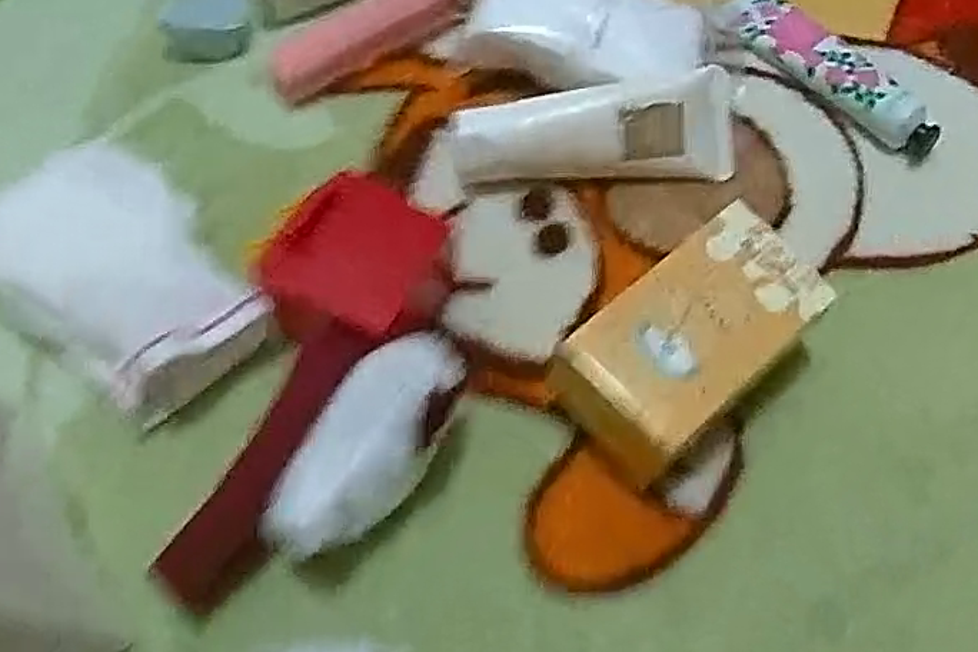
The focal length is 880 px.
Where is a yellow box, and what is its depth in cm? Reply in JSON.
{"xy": [692, 339], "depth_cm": 25.3}
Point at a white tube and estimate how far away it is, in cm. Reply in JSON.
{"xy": [591, 129], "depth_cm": 30.8}
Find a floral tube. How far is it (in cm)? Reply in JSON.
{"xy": [828, 63], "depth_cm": 32.6}
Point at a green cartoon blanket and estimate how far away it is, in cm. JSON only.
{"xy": [928, 486], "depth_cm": 27.7}
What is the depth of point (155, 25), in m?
0.366
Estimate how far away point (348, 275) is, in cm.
27.7
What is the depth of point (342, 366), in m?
0.266
